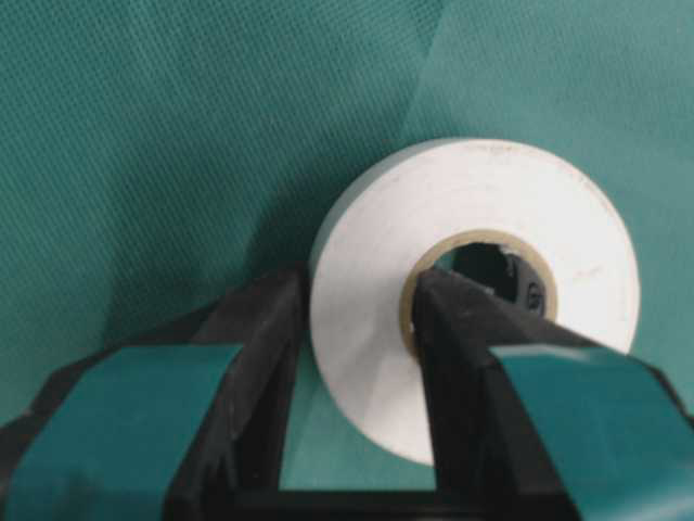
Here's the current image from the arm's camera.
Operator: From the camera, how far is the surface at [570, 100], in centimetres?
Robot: The depth is 17.0 centimetres.
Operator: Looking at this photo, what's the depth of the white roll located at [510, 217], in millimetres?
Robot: The depth is 143 millimetres.
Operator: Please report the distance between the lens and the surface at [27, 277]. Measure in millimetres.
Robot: About 153 millimetres.
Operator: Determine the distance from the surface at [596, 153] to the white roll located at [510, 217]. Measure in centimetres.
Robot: Around 4.7 centimetres, point to point.
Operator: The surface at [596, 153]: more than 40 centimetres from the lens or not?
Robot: No.
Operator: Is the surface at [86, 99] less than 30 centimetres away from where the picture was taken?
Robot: Yes.
